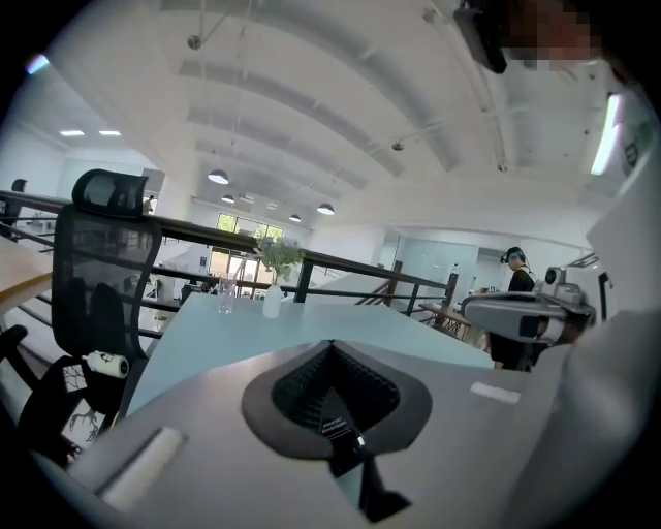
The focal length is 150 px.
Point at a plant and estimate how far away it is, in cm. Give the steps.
Location: (281, 254)
Edges: (265, 263), (297, 245)
Size in pixels = √((297 − 265)² + (263 − 245)²) = 37 px
Real size ≈ 13.9 cm
Depth = focal length × real size / size in pixels = 150 × 13.9 / 37 = 56.4 cm
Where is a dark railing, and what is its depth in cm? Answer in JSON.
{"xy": [240, 241], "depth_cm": 63.4}
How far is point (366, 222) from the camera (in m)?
4.562
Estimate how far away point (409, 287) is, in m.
4.399
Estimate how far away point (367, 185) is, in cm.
484.7
